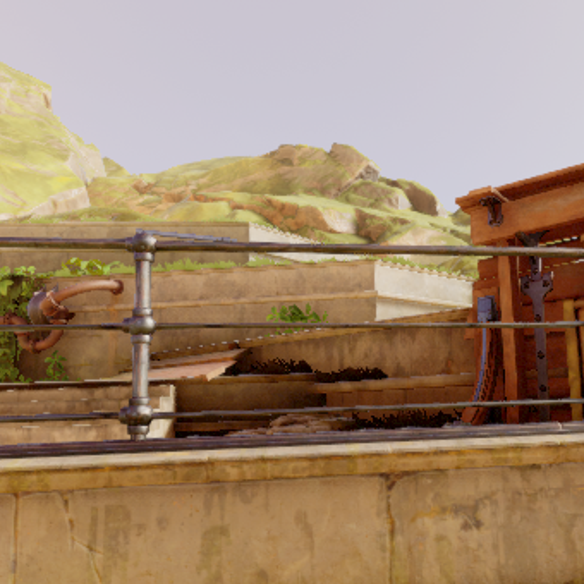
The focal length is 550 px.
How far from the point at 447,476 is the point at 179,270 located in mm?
7782

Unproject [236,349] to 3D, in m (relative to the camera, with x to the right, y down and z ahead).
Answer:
(-0.70, 0.82, 7.71)

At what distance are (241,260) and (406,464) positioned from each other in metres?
9.72

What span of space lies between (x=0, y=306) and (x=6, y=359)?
3.01 feet

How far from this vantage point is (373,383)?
5.89 metres

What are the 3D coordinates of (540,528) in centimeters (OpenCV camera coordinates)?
(106, 101, 215)

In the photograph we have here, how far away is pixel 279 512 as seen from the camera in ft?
7.13

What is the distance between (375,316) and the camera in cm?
855

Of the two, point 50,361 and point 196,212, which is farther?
point 196,212

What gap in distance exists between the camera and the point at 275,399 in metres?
6.61

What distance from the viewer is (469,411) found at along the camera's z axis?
447 centimetres

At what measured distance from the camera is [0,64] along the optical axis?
26.2 metres

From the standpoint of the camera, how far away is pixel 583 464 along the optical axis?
2.20 m

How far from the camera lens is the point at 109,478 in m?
2.19

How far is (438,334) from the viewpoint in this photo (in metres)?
5.56

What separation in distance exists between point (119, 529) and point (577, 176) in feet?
13.6

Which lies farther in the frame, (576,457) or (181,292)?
(181,292)

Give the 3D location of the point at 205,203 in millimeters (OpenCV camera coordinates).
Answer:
(-2891, -3067, 20762)

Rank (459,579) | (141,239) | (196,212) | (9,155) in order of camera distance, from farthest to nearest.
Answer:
(9,155) → (196,212) → (141,239) → (459,579)

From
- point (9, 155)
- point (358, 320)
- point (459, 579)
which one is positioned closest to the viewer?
point (459, 579)

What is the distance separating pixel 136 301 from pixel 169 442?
0.60 meters

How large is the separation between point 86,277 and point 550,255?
28.7 ft

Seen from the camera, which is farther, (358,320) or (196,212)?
(196,212)
